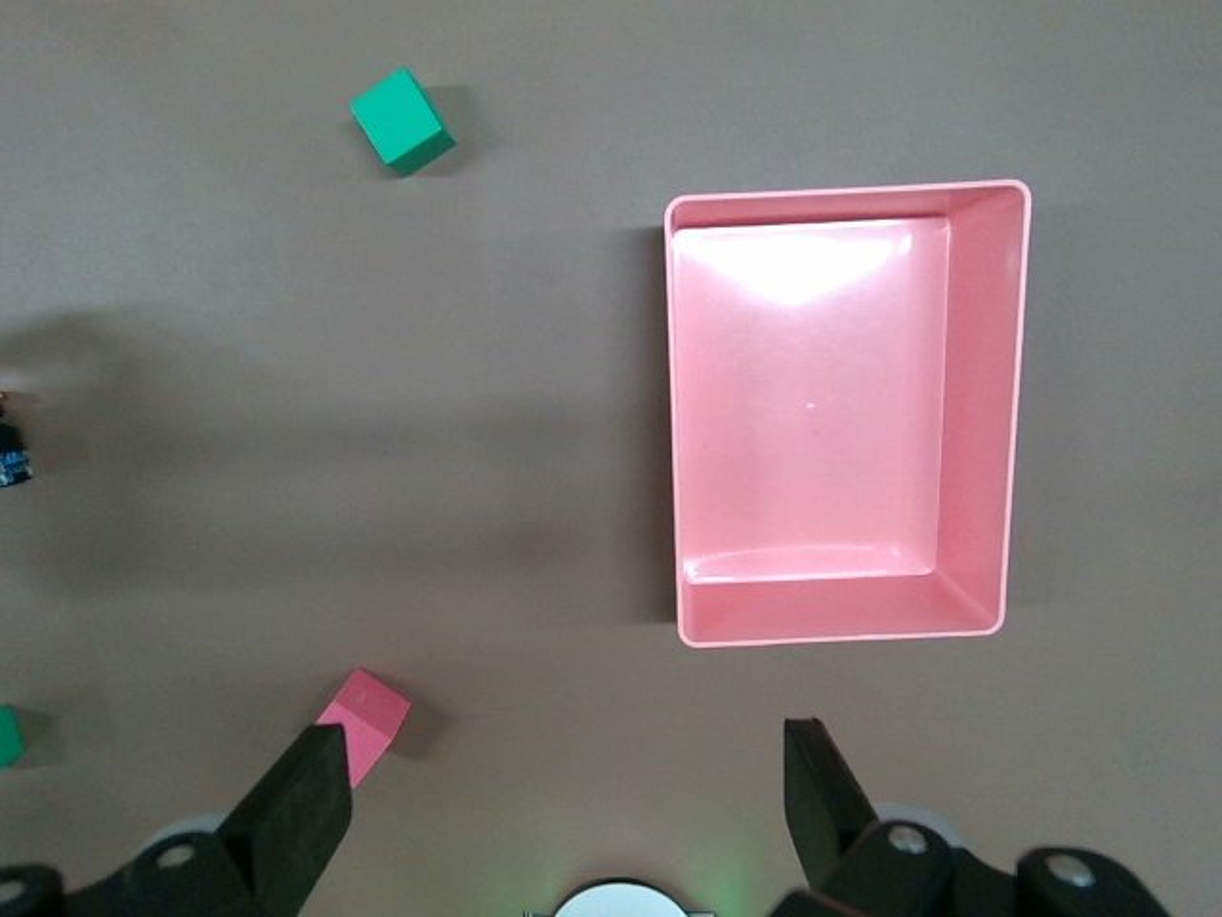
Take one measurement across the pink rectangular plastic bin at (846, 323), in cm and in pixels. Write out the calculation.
Actual size ≈ 25.3 cm
Edge pixels: (672, 419), (1013, 409)
Size in the image = sqrt((1013 - 672)^2 + (419 - 409)^2) = 341 px
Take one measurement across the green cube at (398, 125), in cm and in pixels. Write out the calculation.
Actual size ≈ 5.0 cm
Edge pixels: (371, 143), (431, 105)
Size in the image = sqrt((431 - 371)^2 + (143 - 105)^2) = 71 px
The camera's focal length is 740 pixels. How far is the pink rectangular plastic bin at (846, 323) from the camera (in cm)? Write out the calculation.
Distance from the camera = focal length * actual size / size in the image = 740 * 25.3 / 341 = 54.9 cm
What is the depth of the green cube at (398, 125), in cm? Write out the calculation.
Distance from the camera = focal length * actual size / size in the image = 740 * 5.0 / 71 = 52.1 cm
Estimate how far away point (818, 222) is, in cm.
57.5
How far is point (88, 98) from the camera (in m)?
0.57
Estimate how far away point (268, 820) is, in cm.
11.4
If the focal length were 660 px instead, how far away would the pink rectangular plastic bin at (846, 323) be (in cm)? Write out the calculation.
Distance from the camera = focal length * actual size / size in the image = 660 * 25.3 / 341 = 49.0 cm
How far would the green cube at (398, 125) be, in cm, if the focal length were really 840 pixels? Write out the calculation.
Distance from the camera = focal length * actual size / size in the image = 840 * 5.0 / 71 = 59.2 cm
